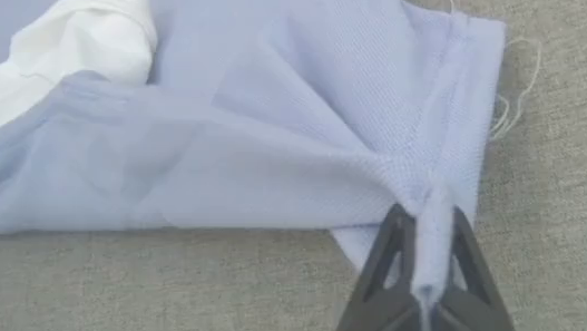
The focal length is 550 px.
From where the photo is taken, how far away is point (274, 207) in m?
0.183

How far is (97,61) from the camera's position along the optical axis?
26.7cm

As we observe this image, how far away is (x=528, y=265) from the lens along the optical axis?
0.153 meters

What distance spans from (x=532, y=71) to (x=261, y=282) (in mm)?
122

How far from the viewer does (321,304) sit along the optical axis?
0.191 m

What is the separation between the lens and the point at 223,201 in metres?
0.200

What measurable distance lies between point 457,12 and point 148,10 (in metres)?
0.168

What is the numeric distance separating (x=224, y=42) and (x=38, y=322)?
0.497 ft

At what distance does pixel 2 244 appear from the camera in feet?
1.001

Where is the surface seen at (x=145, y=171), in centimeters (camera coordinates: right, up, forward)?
(-5.6, -0.2, 23.0)

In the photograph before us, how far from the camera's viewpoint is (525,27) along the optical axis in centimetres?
17.0

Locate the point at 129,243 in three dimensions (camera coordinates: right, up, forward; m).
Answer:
(-0.068, -0.034, 0.253)

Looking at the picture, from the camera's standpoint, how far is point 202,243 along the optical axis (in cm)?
23.0

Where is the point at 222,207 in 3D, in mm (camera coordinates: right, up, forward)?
(-24, -15, 200)

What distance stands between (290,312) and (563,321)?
0.307ft

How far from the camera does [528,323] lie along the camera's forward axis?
147 mm
